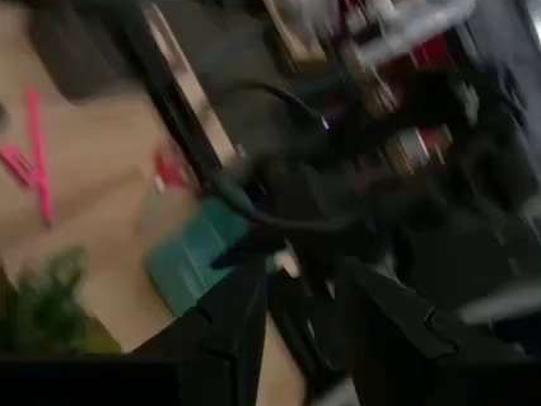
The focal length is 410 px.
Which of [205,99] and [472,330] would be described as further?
[205,99]

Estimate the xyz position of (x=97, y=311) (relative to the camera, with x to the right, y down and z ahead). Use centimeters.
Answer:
(-18.6, 11.6, 43.7)

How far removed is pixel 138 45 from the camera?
661mm

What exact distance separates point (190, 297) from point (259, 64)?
140.58 inches

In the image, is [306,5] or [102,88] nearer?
[102,88]

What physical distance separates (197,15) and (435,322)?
342.7 cm

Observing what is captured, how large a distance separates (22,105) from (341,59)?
216.2cm

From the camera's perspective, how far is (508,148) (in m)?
0.306

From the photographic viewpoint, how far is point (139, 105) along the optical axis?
643 mm

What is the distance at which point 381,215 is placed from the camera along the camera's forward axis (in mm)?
317

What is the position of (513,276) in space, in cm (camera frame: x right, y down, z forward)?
(16.0, 4.9, 27.0)

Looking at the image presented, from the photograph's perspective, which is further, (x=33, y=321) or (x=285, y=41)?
(x=285, y=41)

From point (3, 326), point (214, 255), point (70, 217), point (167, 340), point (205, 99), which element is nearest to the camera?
point (167, 340)

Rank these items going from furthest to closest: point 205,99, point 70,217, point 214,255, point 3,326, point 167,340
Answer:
point 205,99 → point 214,255 → point 70,217 → point 3,326 → point 167,340

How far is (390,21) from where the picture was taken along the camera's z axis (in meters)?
2.147

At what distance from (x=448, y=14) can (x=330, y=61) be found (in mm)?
655

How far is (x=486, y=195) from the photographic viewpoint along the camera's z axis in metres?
0.313

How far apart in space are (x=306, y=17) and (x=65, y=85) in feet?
5.809

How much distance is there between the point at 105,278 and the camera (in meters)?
0.462

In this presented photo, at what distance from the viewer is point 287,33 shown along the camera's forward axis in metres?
2.065

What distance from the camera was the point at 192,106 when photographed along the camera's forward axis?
2.528 ft

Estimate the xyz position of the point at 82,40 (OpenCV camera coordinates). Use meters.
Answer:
(-0.222, -0.191, 0.479)

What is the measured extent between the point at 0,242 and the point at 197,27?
299.1 centimetres
